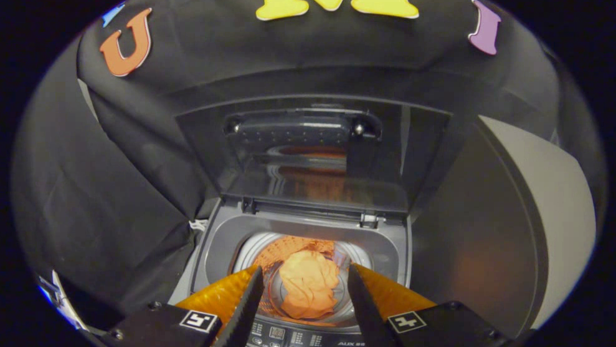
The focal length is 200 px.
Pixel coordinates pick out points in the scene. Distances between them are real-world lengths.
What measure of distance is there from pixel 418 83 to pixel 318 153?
0.426 m

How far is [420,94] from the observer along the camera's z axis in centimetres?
45.7

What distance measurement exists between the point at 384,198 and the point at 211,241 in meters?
0.296

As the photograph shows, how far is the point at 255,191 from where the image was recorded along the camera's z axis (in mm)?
327

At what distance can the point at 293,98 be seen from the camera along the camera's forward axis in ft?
0.668

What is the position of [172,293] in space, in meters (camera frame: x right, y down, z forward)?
(-0.941, 0.904, 0.868)

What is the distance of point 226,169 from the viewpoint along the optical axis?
0.962 feet

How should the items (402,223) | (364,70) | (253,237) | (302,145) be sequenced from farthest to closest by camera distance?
(364,70) → (253,237) → (402,223) → (302,145)

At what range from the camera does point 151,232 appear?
789mm

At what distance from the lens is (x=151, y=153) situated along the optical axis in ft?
2.310

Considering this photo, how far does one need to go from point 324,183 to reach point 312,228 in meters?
0.091

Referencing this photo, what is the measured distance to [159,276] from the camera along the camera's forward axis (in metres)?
0.795

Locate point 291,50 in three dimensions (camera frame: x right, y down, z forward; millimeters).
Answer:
(-40, -346, 397)

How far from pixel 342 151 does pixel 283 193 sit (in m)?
0.133

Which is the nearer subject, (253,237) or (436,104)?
(253,237)

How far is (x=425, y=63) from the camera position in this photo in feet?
1.230

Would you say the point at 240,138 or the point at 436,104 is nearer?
the point at 240,138

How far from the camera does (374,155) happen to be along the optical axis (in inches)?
9.27

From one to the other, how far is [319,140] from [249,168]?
120 mm

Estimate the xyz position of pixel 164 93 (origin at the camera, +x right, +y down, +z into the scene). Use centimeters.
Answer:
(-47.6, -32.2, 48.5)

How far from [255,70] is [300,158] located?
1.213ft

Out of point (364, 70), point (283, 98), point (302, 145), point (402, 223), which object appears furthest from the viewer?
point (364, 70)

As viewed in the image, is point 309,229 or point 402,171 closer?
point 402,171
